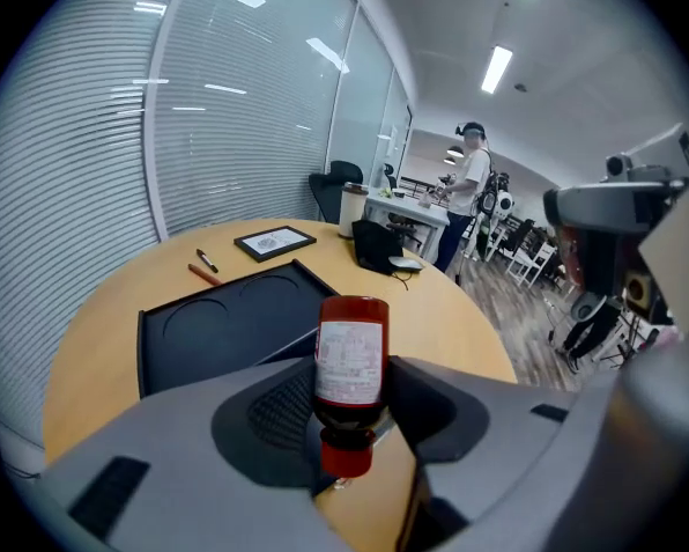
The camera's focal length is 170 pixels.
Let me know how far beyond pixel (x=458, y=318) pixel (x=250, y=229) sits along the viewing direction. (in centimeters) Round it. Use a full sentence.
The depth gap between pixel (x=458, y=318) and the farther pixel (x=250, y=229) is 22 cm.
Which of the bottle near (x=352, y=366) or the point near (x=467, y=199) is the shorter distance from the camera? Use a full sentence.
In this photo, of the bottle near (x=352, y=366) and the point near (x=467, y=199), the one closer to the camera is the bottle.
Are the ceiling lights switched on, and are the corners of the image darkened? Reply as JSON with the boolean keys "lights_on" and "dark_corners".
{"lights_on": true, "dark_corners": true}
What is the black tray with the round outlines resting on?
It is resting on the light wood-coloured table.
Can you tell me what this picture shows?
A gripper holds a red-capped bottle upside down over a round wooden table with a black tray and other small items, while a person in a white shirt stands in the office-like room behind.
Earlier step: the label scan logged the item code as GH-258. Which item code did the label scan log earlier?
The label scan logged the item code GH-258.
